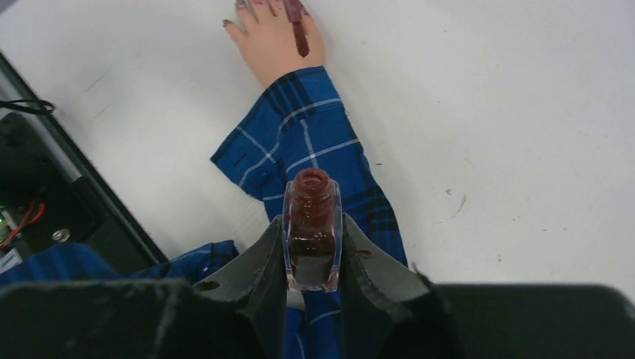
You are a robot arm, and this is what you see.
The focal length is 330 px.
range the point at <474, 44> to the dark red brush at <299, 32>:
18.4 cm
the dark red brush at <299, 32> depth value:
33.6 cm
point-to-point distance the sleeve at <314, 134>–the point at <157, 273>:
15.8 cm
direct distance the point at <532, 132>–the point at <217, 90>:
32.8 cm
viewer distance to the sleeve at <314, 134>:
27.7 cm
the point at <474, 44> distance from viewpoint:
34.1 cm
